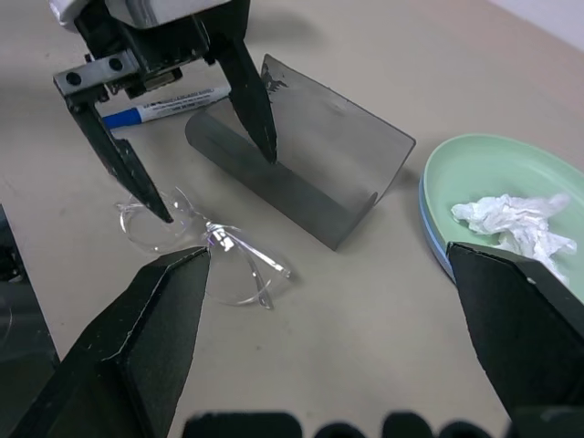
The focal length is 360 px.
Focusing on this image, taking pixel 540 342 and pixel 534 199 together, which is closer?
pixel 540 342

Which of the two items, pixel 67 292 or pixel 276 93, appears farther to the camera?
pixel 276 93

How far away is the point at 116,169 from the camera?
0.583 ft

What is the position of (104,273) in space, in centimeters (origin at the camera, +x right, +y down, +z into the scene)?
(-10.7, 3.1, 20.8)

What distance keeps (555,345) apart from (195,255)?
0.258 feet

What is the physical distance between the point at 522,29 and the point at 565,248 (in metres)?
0.411

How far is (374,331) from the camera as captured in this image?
21.2 cm

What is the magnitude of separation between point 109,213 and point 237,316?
107mm

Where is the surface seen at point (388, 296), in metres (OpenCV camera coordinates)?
(0.063, 0.048, 0.226)

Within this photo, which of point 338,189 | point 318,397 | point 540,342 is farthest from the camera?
point 338,189

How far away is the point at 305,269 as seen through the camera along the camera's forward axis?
0.744 feet

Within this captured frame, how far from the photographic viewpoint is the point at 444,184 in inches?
11.11

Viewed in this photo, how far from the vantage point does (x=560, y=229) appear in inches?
10.97

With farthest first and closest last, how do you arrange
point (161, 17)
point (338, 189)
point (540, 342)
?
1. point (338, 189)
2. point (161, 17)
3. point (540, 342)

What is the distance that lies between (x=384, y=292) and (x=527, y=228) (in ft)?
0.395

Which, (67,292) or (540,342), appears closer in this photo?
(540,342)

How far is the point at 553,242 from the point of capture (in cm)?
25.1

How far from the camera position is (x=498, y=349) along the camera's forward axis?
7.8cm

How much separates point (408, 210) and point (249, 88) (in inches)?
5.75

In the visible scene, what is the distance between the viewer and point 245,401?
0.598 feet

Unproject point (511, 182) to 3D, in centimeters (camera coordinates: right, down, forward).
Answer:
(18.6, -3.1, 29.6)

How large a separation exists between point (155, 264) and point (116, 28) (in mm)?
129

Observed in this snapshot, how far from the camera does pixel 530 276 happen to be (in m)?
0.071
